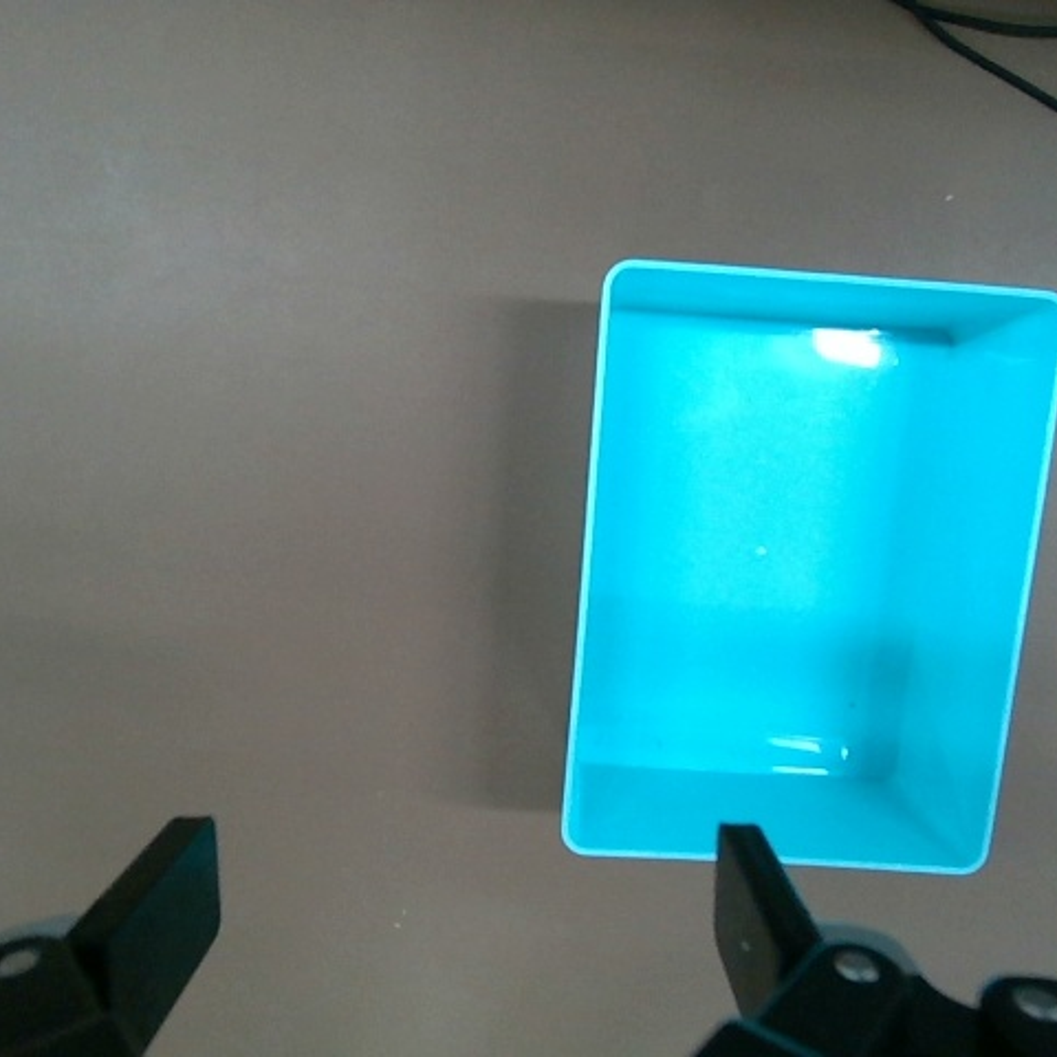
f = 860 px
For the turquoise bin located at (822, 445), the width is 25 centimetres.
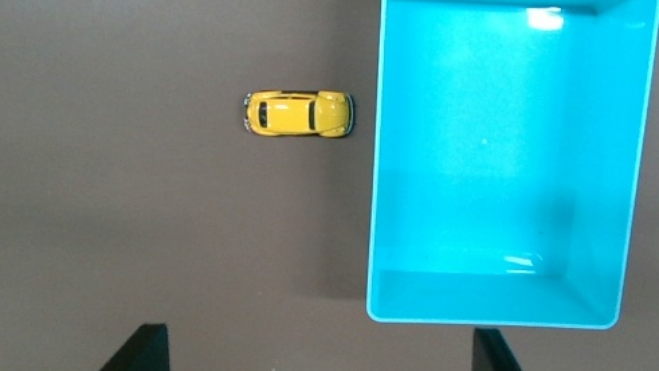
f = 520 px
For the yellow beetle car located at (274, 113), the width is 4 centimetres.
